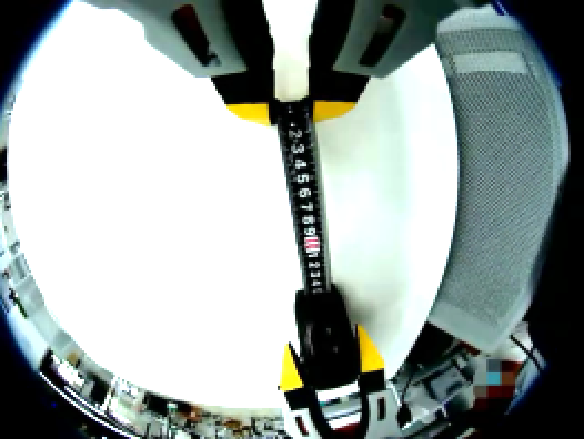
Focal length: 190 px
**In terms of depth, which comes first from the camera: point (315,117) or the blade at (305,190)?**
point (315,117)

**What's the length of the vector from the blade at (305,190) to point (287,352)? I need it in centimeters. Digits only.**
14.2

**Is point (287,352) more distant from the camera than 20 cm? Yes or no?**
No

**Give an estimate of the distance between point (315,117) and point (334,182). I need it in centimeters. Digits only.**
5.7

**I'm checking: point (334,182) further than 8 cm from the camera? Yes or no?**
Yes

